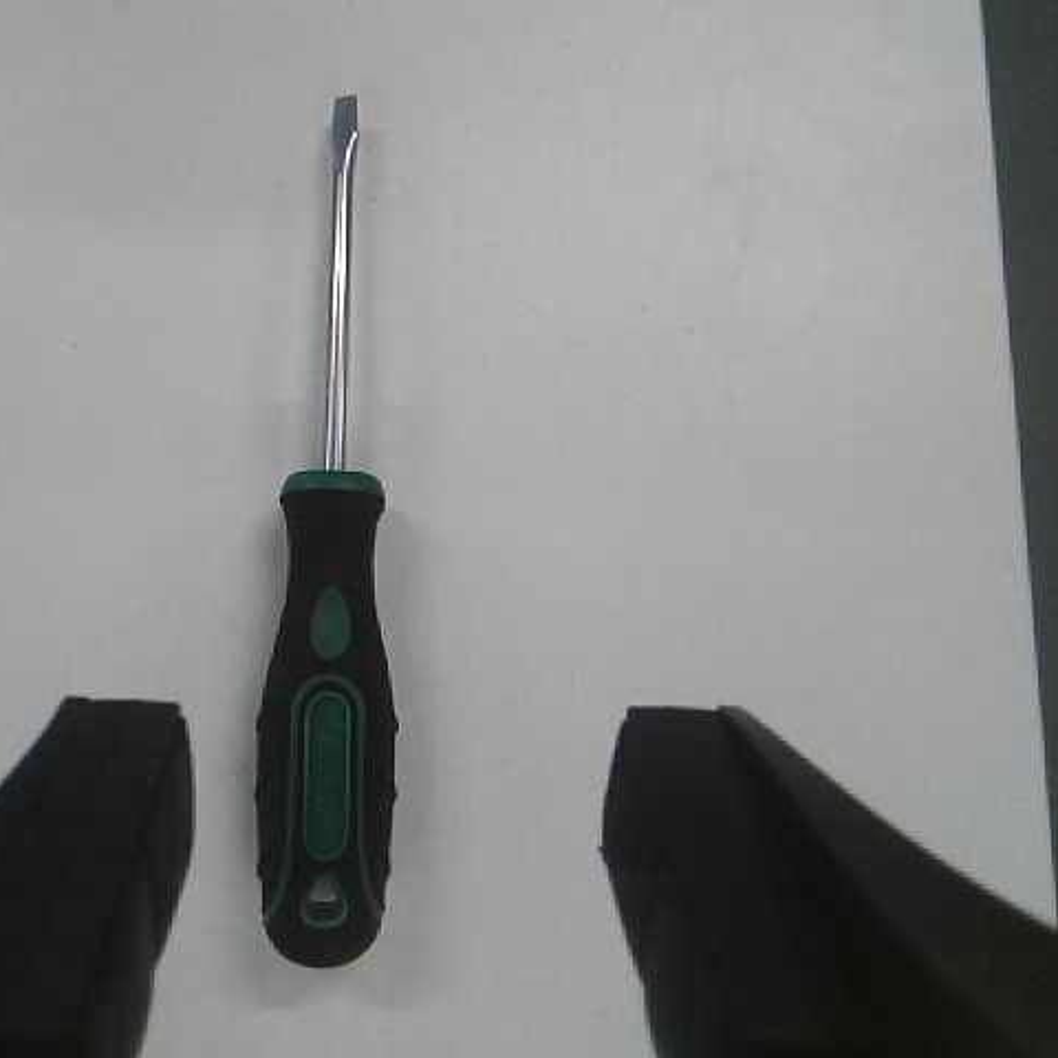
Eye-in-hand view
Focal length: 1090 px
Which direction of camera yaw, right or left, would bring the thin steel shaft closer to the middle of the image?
left
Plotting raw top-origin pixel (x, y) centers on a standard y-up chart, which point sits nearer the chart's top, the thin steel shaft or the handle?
the handle
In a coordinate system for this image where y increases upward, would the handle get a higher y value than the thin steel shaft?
no
